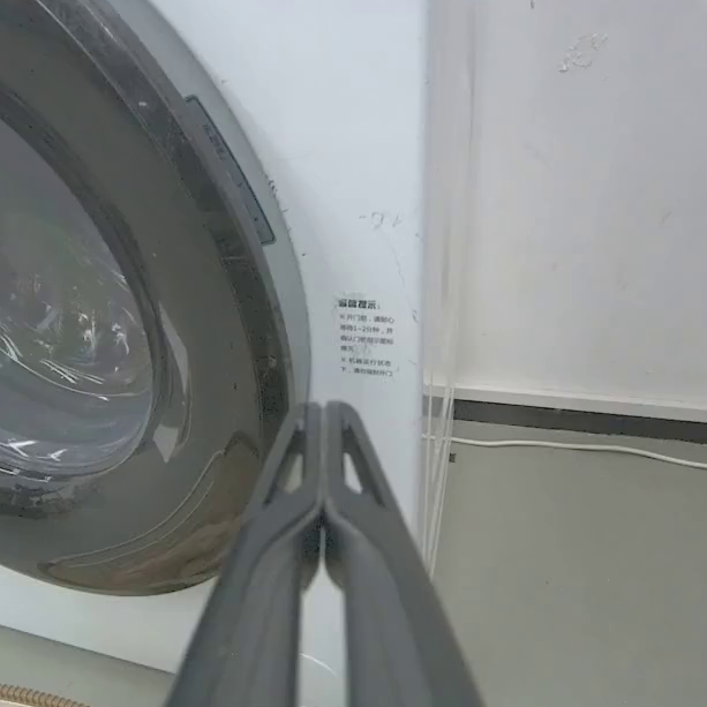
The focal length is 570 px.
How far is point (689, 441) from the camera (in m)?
0.871
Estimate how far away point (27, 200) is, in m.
0.367
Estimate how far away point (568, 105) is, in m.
0.677
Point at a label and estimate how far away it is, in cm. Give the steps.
Pixel: (367, 324)
Edge pixels: (339, 336), (396, 336)
Size in the image = 396 - 339 = 57 px
True size: about 3.0 cm
Distance from the camera = focal length * true size / size in the image = 570 * 3.0 / 57 = 30.0 cm
